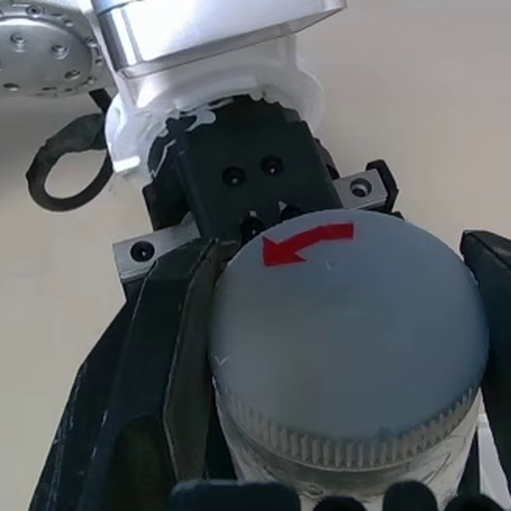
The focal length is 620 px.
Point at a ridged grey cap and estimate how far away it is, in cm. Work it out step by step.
Pixel: (349, 338)
Edges: (211, 360), (486, 360)
Apparent size = 486 - 211 = 275 px
Actual size: about 4.5 cm
Distance from the camera = focal length * actual size / apparent size = 620 * 4.5 / 275 = 10.1 cm
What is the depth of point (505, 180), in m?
0.381
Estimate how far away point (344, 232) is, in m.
0.116
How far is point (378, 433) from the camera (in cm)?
9.1
